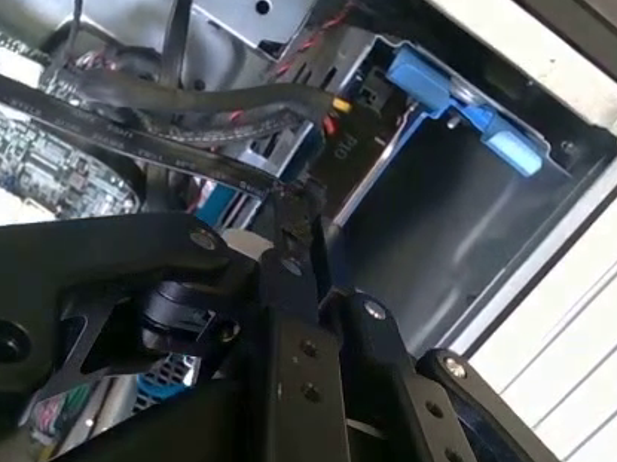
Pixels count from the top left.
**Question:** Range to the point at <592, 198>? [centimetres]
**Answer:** 15.7cm

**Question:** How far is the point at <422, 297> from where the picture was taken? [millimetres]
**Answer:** 208mm

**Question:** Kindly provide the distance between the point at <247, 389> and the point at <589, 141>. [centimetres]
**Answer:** 12.0cm

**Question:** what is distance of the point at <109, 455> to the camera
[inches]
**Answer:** 2.6in

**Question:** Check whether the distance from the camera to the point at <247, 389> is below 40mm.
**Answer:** no

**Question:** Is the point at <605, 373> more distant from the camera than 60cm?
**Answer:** no

